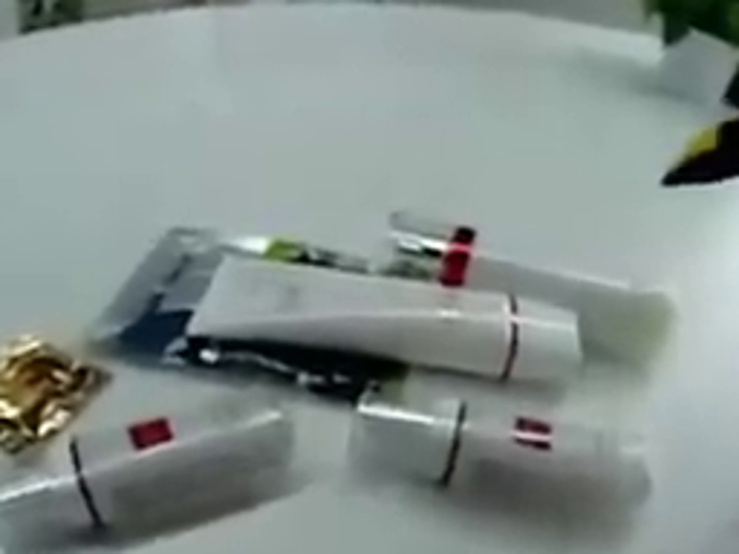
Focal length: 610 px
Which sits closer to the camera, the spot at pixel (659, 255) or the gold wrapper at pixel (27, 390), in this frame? The gold wrapper at pixel (27, 390).
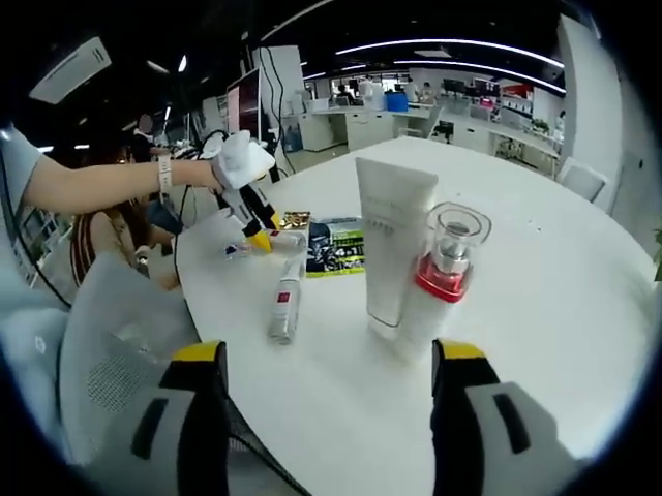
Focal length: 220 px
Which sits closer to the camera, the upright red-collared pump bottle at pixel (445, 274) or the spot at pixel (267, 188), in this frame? The upright red-collared pump bottle at pixel (445, 274).
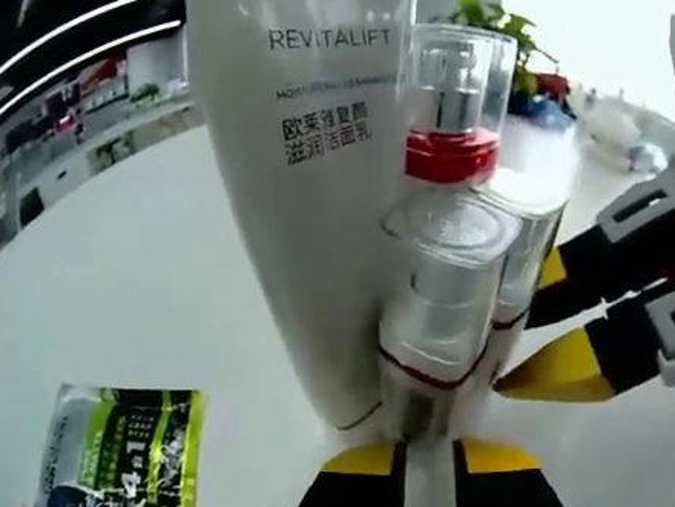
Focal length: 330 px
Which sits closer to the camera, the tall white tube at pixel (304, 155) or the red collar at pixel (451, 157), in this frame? The tall white tube.
